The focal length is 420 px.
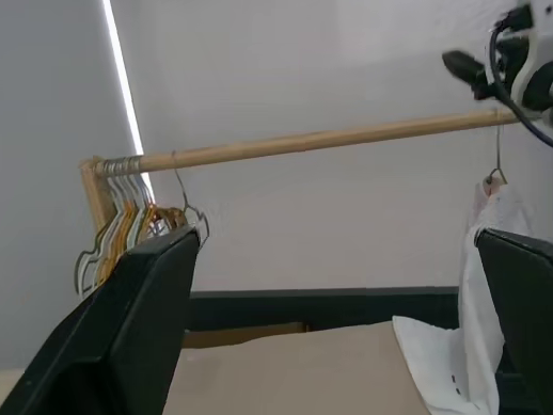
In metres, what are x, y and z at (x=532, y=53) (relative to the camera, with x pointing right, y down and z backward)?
(0.218, -0.132, -0.350)

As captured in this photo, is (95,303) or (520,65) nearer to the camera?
(95,303)

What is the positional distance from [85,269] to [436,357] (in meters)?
0.510

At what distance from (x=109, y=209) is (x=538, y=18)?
2.085 feet

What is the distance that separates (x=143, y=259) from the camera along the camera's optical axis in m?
0.079

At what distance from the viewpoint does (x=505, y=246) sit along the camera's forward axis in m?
0.092

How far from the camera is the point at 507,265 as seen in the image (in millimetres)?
91

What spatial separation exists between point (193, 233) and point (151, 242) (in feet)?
0.045

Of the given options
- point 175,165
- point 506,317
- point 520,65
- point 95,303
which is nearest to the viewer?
point 95,303

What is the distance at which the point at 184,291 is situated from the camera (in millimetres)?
93

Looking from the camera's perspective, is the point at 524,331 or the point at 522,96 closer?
the point at 524,331

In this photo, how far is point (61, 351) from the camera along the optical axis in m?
0.062

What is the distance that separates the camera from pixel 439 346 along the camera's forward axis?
56.6cm

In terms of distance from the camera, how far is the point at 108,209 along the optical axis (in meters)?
0.707

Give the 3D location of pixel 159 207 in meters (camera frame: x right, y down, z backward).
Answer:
(-0.207, 0.000, -0.758)

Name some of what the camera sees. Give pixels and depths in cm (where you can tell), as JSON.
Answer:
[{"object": "long wooden rod", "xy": [309, 141], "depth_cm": 67.9}, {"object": "thin dark wire hanger", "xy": [498, 165]}]

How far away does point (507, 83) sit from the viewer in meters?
0.379

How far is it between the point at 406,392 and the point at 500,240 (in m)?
0.495
